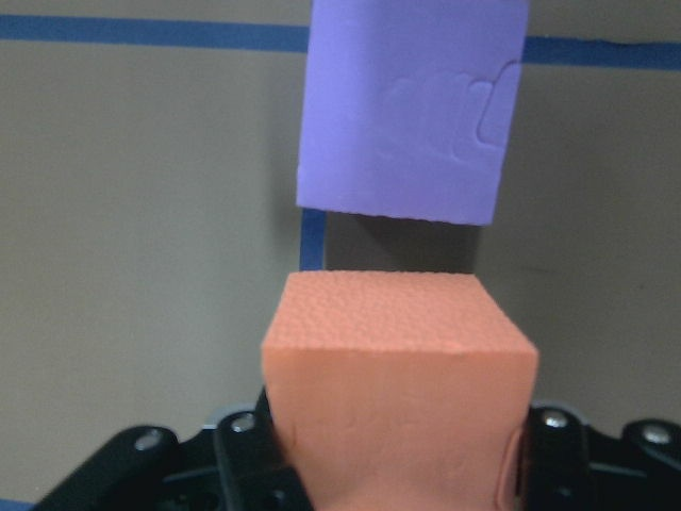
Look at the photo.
i need the depth for the point at x=267, y=359
[metres]
0.104 m
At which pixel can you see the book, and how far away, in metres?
not visible
Where in the image do you see a purple block, and how far from the camera (in metres)?
x=409, y=106, 0.133 m
What distance separates the orange block at x=399, y=383 from the camera? [metres]
0.103 m
What is the distance between the camera and the point at x=495, y=266? [metres]
0.204 m
